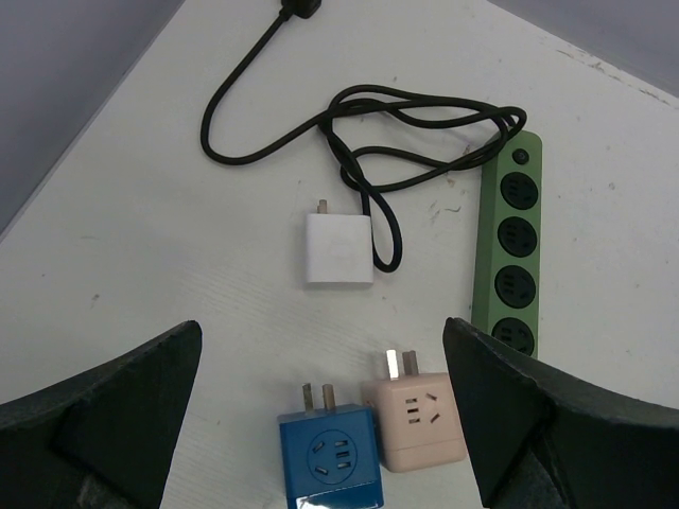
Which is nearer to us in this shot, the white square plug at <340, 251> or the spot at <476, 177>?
white square plug at <340, 251>

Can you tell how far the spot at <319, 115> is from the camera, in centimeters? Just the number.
36.7

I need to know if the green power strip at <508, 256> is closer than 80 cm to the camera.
Yes

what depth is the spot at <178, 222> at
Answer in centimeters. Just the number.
33.3

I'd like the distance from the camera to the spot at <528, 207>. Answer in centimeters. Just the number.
36.2

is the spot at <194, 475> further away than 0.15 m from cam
Yes

